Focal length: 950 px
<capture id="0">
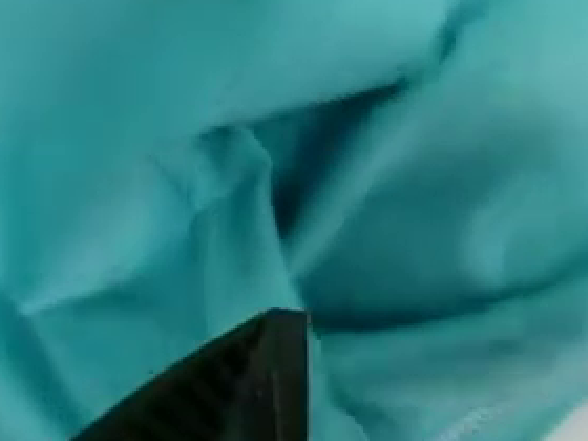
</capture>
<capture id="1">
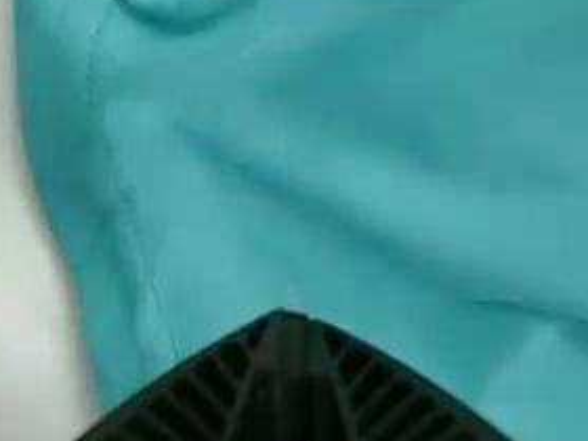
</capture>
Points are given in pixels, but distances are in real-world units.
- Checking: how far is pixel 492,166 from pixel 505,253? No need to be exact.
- 2 centimetres
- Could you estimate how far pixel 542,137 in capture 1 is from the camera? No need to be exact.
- 19 centimetres
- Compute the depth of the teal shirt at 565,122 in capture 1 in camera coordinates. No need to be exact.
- 18 centimetres
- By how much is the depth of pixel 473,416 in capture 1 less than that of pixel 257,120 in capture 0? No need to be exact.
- 5 centimetres
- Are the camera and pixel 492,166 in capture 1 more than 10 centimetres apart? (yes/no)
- Yes
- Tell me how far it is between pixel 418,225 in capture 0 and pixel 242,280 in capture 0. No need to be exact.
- 3 centimetres
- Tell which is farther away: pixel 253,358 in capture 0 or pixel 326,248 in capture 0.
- Pixel 326,248 in capture 0
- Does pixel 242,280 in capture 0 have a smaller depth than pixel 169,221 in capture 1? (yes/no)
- Yes
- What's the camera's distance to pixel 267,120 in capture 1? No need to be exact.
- 19 centimetres
